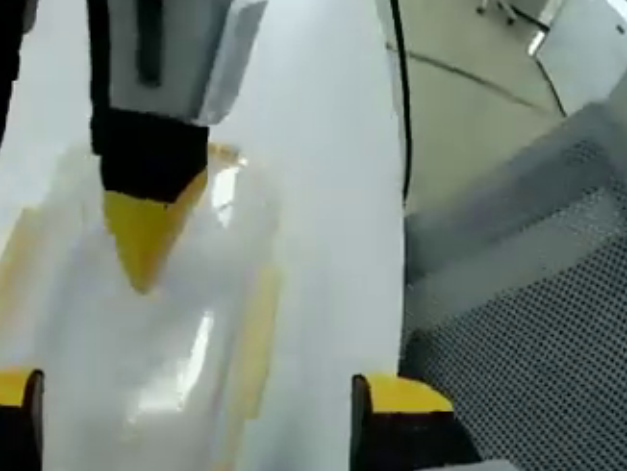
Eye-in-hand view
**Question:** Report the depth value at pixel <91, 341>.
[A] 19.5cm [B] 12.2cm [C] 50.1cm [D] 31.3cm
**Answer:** A

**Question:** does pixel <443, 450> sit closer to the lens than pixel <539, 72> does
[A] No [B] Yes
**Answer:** B

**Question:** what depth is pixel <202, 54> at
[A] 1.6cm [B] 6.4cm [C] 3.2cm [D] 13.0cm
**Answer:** B

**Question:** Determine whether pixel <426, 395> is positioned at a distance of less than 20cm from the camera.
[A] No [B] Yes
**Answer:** B

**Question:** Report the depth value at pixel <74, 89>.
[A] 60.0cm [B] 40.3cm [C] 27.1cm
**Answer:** C

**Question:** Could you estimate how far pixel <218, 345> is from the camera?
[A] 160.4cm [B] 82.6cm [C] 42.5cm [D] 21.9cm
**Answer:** D

